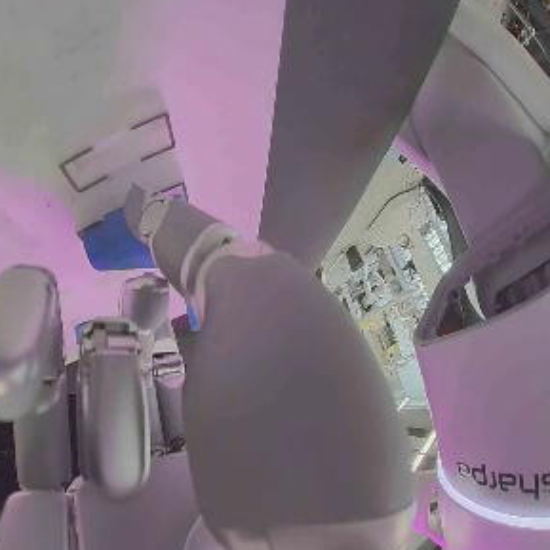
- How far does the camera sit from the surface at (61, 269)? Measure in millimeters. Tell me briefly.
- It's about 145 mm away.
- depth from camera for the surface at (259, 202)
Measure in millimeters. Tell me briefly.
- Close to 216 mm.
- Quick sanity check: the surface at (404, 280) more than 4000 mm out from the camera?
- No
